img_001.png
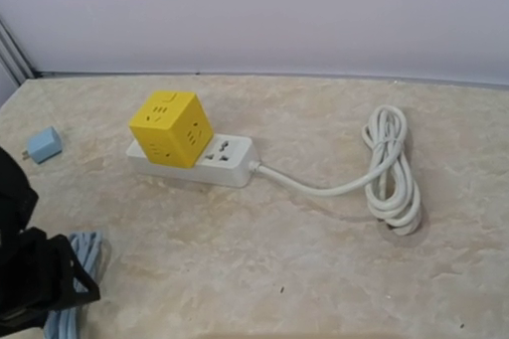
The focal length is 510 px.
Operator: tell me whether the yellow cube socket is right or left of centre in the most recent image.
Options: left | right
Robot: left
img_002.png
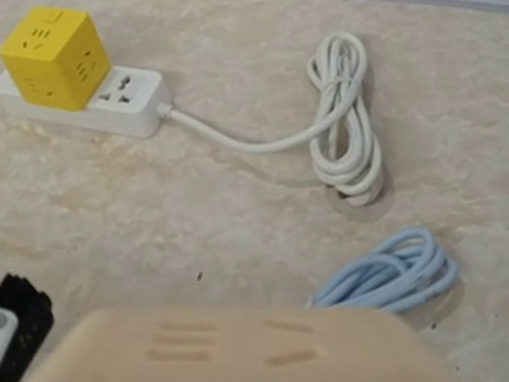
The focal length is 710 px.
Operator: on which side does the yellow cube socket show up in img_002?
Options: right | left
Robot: left
